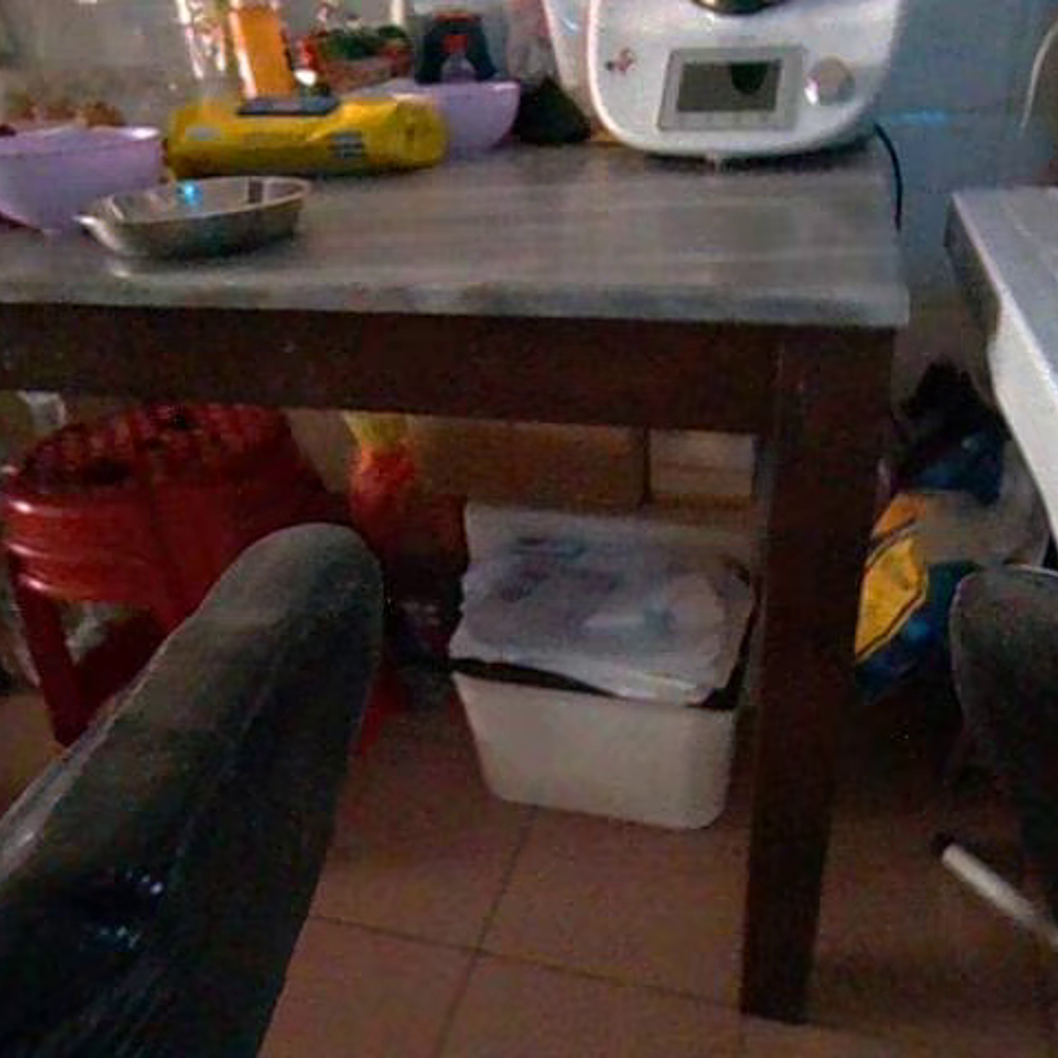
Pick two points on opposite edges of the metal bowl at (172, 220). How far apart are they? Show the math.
Real span: about 13.9 cm
Edge pixels: (87, 227), (300, 211)
Span in pixels = sqrt((300 - 87)^2 + (227 - 211)^2) = 214 px
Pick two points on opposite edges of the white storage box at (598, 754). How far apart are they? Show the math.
Real span: about 29.2 cm
Edge pixels: (477, 739), (729, 772)
Span in pixels = sqrt((729 - 477)^2 + (772 - 739)^2) = 254 px
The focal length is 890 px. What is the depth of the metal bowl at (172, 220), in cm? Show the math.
Depth = focal length * real span / span in pixels = 890 * 13.9 / 214 = 57.8 cm
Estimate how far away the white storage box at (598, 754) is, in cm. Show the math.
Depth = focal length * real span / span in pixels = 890 * 29.2 / 254 = 102.3 cm
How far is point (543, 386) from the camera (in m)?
0.553
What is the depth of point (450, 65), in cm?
105.0
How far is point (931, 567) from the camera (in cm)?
82.4
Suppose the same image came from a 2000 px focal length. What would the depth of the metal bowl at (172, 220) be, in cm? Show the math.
Depth = focal length * real span / span in pixels = 2000 * 13.9 / 214 = 129.9 cm
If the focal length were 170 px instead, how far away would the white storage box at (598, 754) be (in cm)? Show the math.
Depth = focal length * real span / span in pixels = 170 * 29.2 / 254 = 19.5 cm
